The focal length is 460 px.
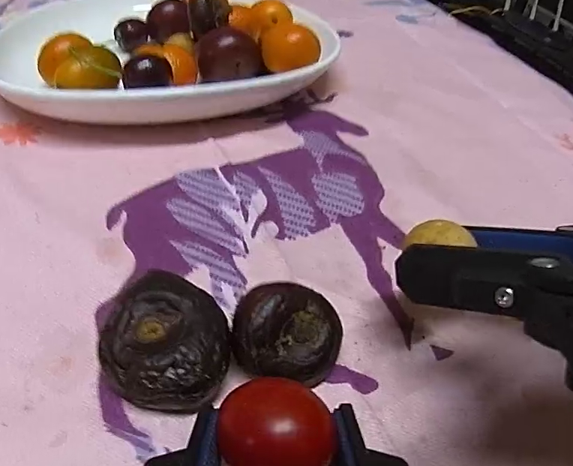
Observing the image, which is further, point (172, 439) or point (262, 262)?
point (262, 262)

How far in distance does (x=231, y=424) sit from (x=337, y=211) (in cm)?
13.6

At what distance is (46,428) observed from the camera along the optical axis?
121 mm

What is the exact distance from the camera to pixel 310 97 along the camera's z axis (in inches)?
11.82

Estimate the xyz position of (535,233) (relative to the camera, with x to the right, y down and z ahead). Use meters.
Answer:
(0.083, -0.002, 0.138)

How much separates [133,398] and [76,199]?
111 millimetres

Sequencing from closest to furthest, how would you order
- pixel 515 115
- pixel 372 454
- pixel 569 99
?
pixel 372 454, pixel 515 115, pixel 569 99

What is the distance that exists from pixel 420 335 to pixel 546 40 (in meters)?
1.082

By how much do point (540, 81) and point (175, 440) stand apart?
1.572 feet

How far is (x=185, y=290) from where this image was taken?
0.145 m

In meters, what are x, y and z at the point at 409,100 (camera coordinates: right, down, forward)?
(0.088, -0.098, 0.320)

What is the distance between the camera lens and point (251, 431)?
3.79 inches

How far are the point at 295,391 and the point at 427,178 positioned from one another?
0.584 feet

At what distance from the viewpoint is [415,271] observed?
132 mm

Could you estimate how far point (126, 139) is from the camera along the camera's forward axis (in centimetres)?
23.7

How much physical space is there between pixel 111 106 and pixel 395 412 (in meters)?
0.186

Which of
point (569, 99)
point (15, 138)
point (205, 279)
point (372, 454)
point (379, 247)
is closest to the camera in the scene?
point (372, 454)

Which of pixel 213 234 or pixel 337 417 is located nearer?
pixel 337 417

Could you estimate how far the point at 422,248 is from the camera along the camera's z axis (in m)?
0.130

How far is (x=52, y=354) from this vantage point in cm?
14.2

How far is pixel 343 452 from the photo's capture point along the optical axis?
0.093 m

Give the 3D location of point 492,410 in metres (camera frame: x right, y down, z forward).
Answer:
(0.076, 0.062, 0.148)

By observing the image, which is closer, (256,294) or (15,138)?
(256,294)
